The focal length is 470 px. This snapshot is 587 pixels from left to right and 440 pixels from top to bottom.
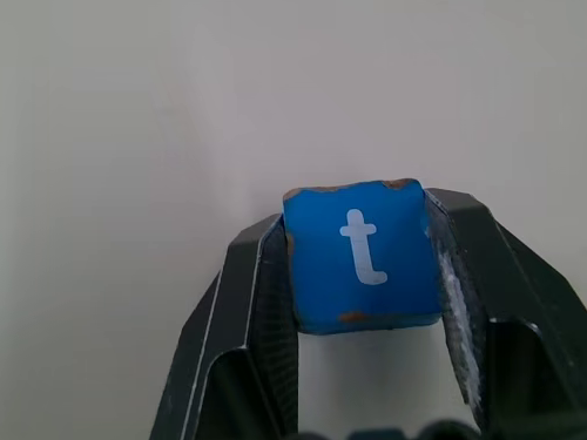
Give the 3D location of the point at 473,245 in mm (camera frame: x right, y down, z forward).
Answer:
(28, 4, 72)

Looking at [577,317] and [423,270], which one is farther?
[423,270]

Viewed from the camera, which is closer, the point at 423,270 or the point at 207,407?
the point at 207,407

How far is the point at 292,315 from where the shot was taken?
3.73 inches

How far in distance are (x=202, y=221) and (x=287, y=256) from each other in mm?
31

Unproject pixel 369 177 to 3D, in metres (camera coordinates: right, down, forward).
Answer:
(0.021, -0.012, 0.126)

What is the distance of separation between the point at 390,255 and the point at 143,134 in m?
0.077

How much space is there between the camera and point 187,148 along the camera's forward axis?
12.8 centimetres

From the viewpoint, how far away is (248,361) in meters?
0.066

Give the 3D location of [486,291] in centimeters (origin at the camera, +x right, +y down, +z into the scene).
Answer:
(2.7, 1.0, 6.6)

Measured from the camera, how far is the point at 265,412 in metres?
0.069

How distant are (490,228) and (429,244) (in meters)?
0.025

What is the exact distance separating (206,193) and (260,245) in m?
0.046

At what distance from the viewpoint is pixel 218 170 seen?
12.6 cm

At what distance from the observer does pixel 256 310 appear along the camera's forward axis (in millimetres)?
71

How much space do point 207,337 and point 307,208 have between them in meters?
0.044

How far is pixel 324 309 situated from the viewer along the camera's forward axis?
0.096 meters

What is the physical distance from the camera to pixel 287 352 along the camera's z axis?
8.3cm

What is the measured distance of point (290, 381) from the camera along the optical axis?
0.263ft
